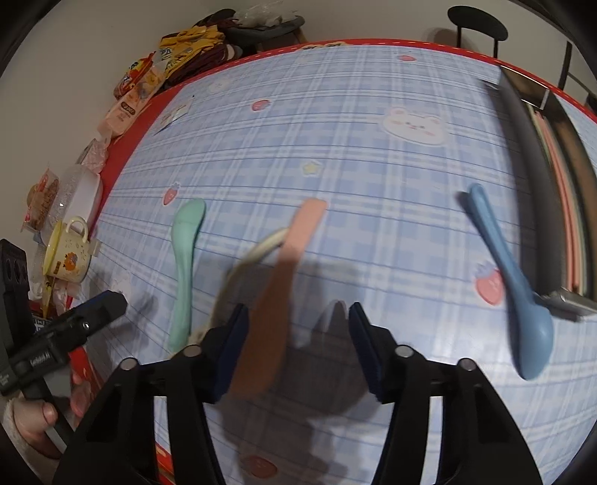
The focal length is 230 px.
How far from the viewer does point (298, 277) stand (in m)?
0.158

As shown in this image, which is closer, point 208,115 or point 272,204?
point 272,204

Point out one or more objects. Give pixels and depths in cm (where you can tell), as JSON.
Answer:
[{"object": "metal tray", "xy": [547, 212]}, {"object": "blue spoon", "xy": [507, 276]}, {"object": "white bowl", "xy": [80, 190]}, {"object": "cream spoon", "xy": [263, 247], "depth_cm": 16.5}, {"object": "yellow mug", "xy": [67, 254]}, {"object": "pink spoon", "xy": [278, 294], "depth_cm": 14.7}]

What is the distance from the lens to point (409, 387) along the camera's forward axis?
0.055 metres

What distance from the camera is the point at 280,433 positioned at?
120 millimetres

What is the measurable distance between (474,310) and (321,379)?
10.9 centimetres

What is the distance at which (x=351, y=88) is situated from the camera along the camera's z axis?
0.708 feet

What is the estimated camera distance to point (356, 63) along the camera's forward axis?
237mm

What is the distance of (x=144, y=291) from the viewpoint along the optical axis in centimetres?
20.5

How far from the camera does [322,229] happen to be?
0.165 metres

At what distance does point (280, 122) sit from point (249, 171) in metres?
0.071

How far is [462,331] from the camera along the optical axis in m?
0.110

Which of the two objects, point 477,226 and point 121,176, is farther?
point 121,176

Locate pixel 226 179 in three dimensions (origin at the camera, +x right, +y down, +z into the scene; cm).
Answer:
(-7.1, -7.0, 21.8)

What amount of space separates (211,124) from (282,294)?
0.873ft

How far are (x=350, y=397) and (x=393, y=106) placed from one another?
258 mm

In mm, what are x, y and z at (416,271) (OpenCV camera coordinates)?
(77, 15, 133)

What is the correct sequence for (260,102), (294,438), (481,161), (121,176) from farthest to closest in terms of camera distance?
(121,176) > (260,102) > (481,161) > (294,438)
